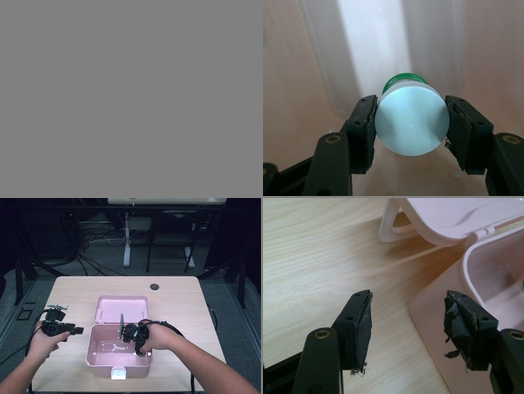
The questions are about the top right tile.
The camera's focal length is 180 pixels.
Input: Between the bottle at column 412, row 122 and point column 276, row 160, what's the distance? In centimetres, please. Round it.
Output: ~20 centimetres
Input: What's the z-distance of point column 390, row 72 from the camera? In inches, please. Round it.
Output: 7 inches from the camera.
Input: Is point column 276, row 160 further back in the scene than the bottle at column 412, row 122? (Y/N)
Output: Y
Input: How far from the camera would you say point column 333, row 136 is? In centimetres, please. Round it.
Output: 7 centimetres or so.
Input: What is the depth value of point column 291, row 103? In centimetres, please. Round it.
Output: It's roughly 18 centimetres from the lens.
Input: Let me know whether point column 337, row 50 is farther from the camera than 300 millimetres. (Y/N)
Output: N
